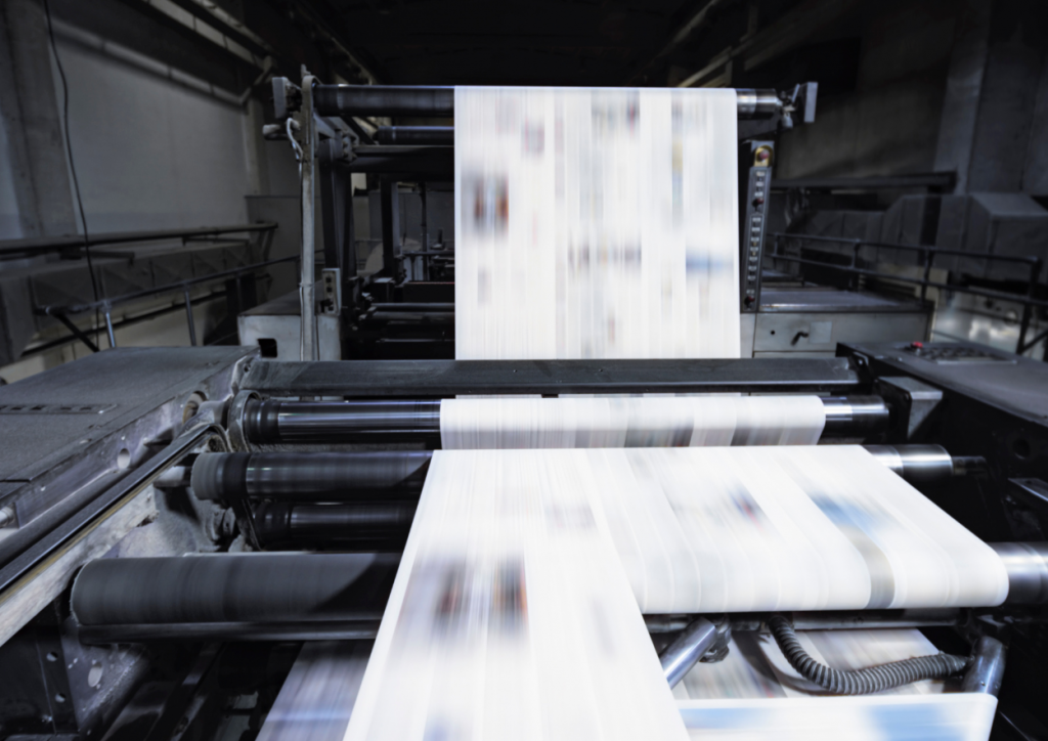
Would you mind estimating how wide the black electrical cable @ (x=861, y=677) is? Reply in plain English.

To fit around the black electrical cable @ (x=861, y=677), the fingers should spread 0.04 m.

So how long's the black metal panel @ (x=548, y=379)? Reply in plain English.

At its longest, the black metal panel @ (x=548, y=379) measures roughly 1.41 m.

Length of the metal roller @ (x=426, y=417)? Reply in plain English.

At full length, the metal roller @ (x=426, y=417) measures close to 1.36 m.

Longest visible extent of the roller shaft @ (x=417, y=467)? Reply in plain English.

The longest side of the roller shaft @ (x=417, y=467) is approximately 1.45 m.

